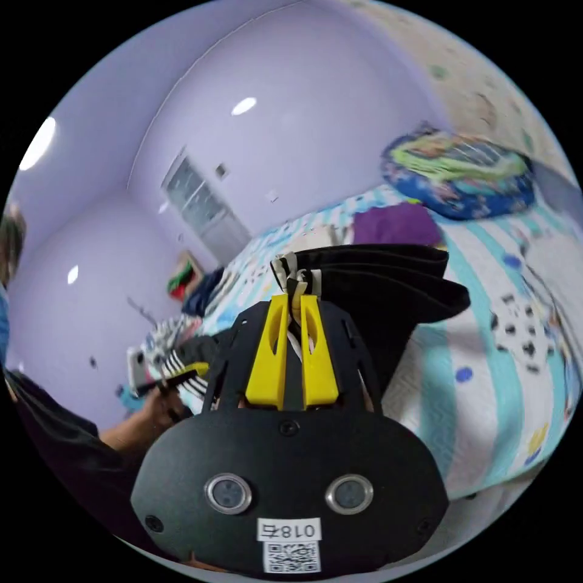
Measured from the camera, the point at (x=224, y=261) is 7 feet away.
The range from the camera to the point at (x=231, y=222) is 5 feet.
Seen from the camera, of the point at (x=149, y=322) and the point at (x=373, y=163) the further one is the point at (x=149, y=322).
